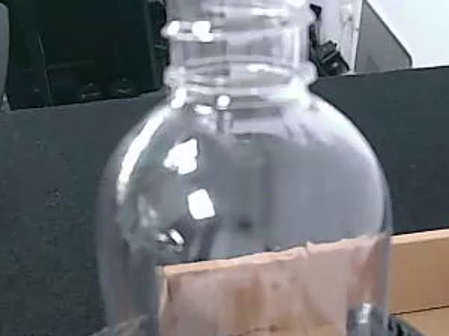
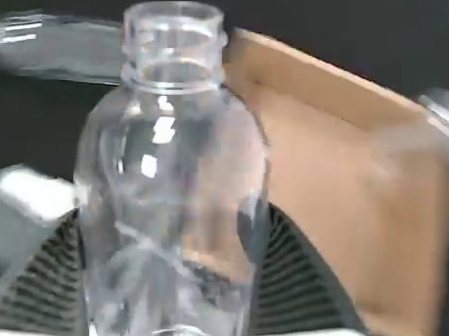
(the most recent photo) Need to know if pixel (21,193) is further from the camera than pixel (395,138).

No.

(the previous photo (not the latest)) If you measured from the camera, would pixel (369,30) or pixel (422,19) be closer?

Pixel (422,19).

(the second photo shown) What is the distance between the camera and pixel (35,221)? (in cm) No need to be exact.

28 cm.

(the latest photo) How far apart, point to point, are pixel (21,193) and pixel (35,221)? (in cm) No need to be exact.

2 cm.

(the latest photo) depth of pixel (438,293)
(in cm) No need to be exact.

35 cm.

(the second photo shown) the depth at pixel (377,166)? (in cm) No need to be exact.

36 cm.

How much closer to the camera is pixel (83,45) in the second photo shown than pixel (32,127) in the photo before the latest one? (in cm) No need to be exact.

15 cm.

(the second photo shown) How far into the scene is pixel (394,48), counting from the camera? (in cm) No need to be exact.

38 cm.

